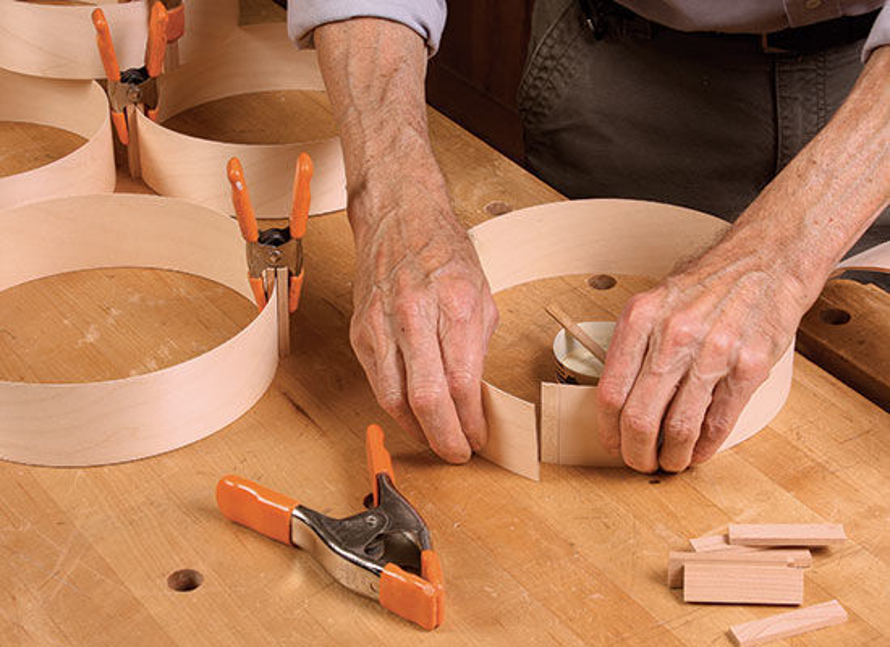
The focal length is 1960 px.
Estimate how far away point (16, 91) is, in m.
1.688
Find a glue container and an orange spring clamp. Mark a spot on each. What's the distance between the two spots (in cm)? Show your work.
Glue container: pixel (580, 356), depth ≈ 139.7 cm
Orange spring clamp: pixel (355, 539), depth ≈ 121.2 cm
Offset in the image plane ≈ 18.7 cm
Depth offset = 139.7 − 121.2 = 18.5 cm
Distance = √(offset in the image plane² + depth offset²) = √(18.7² + 18.5²) = 26.3 cm
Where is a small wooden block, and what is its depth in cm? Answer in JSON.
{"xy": [735, 560], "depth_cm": 122.3}
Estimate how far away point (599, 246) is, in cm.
154.5
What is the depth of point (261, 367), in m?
1.367
